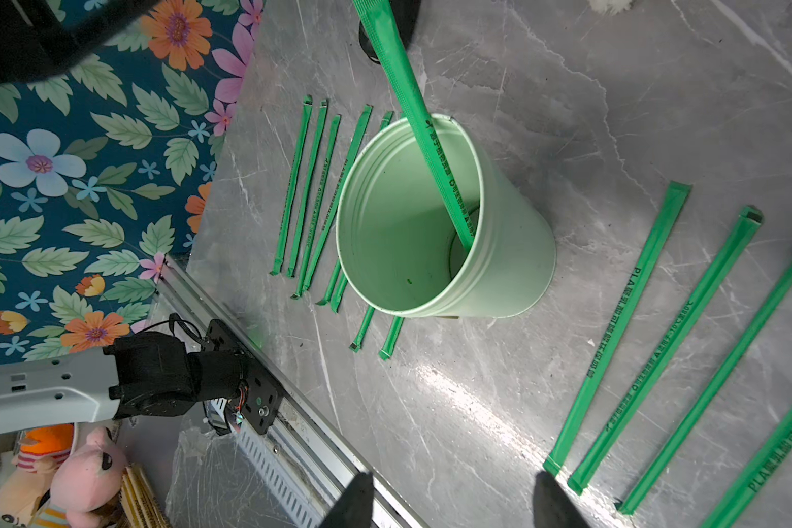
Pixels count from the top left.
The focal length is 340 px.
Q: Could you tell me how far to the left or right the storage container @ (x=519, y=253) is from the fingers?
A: Something like 5 cm right.
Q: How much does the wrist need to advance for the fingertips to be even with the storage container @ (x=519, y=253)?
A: 15 cm ahead.
